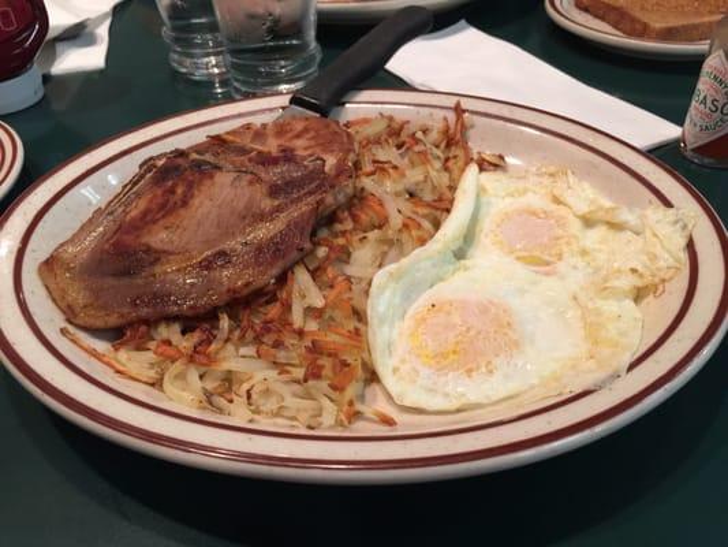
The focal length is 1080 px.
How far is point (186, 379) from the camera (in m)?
0.401
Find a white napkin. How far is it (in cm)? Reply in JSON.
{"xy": [521, 84], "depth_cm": 60.4}
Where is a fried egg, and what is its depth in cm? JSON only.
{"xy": [521, 291], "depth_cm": 42.4}
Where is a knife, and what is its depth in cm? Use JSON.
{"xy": [358, 62], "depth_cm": 52.6}
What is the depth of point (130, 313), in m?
0.412
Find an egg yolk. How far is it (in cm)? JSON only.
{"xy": [462, 335], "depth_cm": 40.8}
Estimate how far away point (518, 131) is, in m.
0.503
